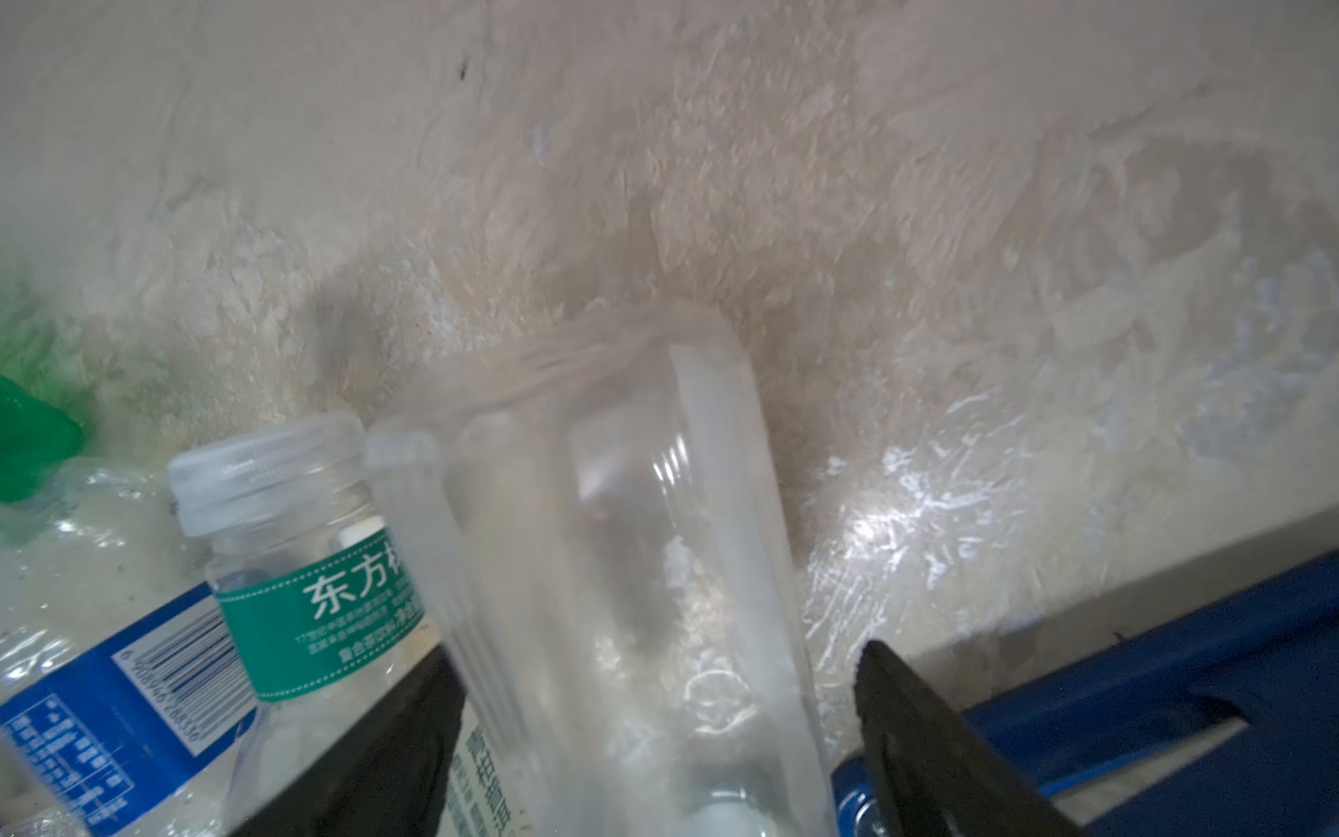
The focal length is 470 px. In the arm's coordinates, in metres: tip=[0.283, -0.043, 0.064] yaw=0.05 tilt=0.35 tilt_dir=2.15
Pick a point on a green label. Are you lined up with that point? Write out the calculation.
Green label: at (314, 623)
Spot straight below the gripper: (682, 580)
Offset right in the picture ~ -0.081 m
Offset up in the picture ~ 0.003 m
Picture right, in the arm's axes = (cos(yaw), sin(yaw)) = (cos(0.05), sin(0.05)) = (0.999, 0.050)
Picture up, in the arm's axes = (-sin(yaw), cos(yaw)) = (-0.050, 0.999)
Move = offset right * picture right + offset up * picture up = -0.081 * (0.999, 0.050) + 0.003 * (-0.050, 0.999) = (-0.081, -0.001) m
Target = tip + move = (0.283, -0.043) + (-0.081, -0.001) = (0.202, -0.044) m
Distance to move = sqrt((-0.081)**2 + (-0.001)**2) = 0.081 m
Lined up (within 0.02 m)? 0.081 >= 0.02, so no
